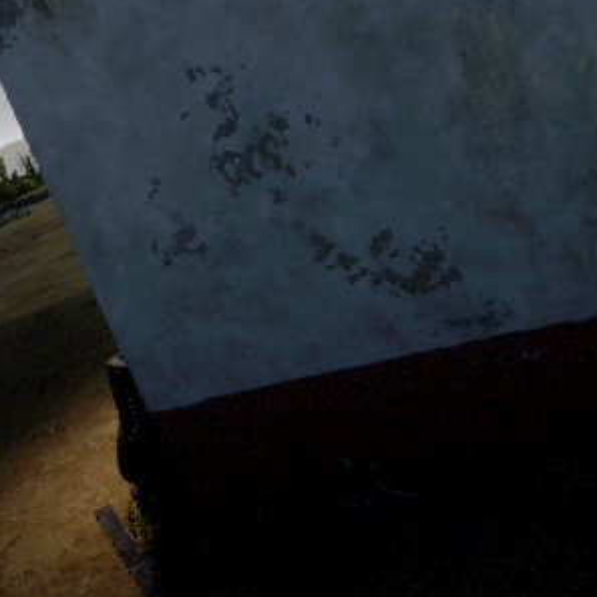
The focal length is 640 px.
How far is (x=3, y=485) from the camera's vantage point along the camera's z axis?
6269mm

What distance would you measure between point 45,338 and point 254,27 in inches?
355

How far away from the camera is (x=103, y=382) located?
768 centimetres

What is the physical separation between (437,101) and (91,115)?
1921mm

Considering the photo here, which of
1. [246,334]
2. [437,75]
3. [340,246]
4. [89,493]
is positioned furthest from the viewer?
[89,493]

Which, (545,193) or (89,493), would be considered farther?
(89,493)

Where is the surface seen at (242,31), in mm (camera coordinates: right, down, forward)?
(-292, -1405, 3171)

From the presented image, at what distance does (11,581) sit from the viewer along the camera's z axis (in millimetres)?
4803

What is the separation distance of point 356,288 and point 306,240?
386 millimetres

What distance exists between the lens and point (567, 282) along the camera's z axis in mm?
3488

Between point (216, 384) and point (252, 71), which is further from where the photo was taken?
point (216, 384)

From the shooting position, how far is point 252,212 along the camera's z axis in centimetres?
360

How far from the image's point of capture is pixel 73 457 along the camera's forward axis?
622 centimetres

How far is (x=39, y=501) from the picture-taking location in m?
5.65

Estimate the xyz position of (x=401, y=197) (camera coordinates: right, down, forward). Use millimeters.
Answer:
(529, -548, 3431)

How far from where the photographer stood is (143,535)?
4.54m

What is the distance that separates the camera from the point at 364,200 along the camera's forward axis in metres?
3.47

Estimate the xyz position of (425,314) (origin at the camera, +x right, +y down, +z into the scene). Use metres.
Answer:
(0.67, 0.05, 3.70)

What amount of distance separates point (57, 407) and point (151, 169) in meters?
4.93

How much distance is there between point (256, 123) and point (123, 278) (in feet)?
4.28

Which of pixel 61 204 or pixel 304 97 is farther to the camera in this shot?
pixel 61 204

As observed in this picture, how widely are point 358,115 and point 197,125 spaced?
0.88m

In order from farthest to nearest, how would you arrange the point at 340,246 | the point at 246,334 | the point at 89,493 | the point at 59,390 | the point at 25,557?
the point at 59,390
the point at 89,493
the point at 25,557
the point at 246,334
the point at 340,246
